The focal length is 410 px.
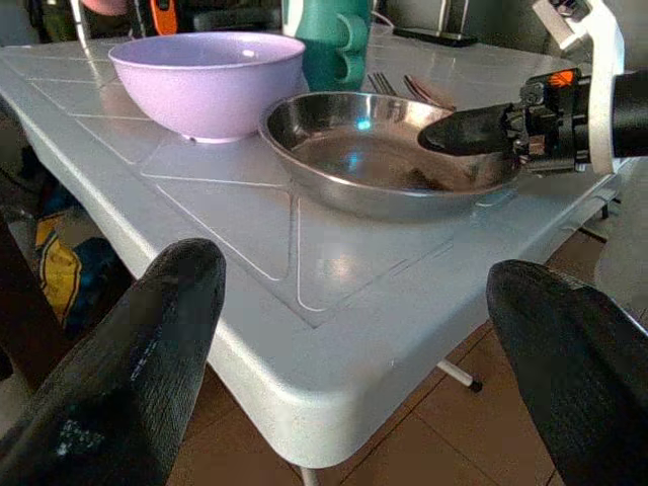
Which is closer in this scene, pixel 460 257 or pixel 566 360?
pixel 566 360

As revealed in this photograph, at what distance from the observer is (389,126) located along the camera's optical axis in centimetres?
31.7

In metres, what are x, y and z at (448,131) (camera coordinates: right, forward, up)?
(0.081, 0.274, 0.075)

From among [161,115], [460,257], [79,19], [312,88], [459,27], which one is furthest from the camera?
[459,27]

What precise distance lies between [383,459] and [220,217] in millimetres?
760

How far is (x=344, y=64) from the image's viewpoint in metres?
0.35

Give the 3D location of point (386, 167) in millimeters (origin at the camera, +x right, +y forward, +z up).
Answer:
(42, 286, 52)

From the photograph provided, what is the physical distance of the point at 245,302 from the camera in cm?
17.6

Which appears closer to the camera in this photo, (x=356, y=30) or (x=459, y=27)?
(x=356, y=30)

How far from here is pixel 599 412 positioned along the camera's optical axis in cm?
6.3

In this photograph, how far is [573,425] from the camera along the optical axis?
0.07m

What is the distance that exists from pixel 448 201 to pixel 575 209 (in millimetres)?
99

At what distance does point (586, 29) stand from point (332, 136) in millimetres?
168

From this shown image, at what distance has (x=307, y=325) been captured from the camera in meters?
0.17

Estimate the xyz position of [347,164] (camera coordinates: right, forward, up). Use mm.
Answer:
(15, 287, 55)

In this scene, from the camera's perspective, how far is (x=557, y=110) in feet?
0.74

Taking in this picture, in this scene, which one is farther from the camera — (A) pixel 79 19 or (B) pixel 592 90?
(A) pixel 79 19

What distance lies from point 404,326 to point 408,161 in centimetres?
16.0

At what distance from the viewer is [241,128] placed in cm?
29.5

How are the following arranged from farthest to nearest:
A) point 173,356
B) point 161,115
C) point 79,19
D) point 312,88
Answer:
point 79,19 > point 312,88 > point 161,115 > point 173,356

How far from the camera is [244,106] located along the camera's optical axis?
27.7cm

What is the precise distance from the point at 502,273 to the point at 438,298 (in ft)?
0.29

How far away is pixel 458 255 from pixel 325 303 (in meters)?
0.08
